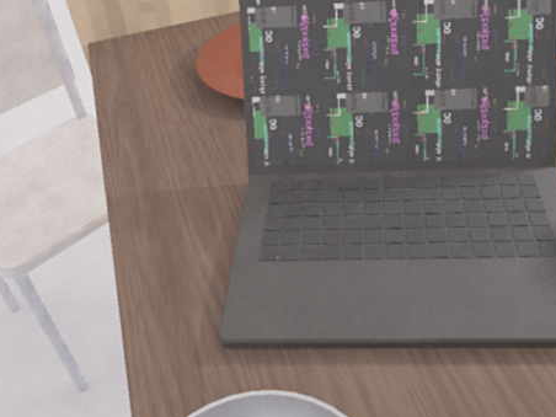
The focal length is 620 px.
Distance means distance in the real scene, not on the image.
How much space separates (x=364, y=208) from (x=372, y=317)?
0.426 feet

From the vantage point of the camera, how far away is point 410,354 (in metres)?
0.489

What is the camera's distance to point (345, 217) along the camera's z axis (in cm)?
59.4

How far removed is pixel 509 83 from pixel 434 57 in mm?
78

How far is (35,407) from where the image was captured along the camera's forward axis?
1590 millimetres

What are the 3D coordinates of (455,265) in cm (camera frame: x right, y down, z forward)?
(15.4, 4.9, 53.6)

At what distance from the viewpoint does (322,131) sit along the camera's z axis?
0.638 m

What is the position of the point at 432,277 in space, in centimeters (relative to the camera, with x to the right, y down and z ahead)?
(13.2, 5.9, 52.9)

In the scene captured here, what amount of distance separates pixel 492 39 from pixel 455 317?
281 mm

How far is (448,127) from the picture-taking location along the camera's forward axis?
62.1 cm

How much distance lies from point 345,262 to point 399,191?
107mm

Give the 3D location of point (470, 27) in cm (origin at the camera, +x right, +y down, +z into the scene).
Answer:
(18.9, -17.7, 59.9)

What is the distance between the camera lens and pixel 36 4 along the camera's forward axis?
1477 mm

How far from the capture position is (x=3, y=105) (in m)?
1.541

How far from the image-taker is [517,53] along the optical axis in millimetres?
598

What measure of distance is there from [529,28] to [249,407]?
0.438 m

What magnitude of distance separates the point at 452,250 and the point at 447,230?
2.6 cm

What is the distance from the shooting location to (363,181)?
0.631 meters
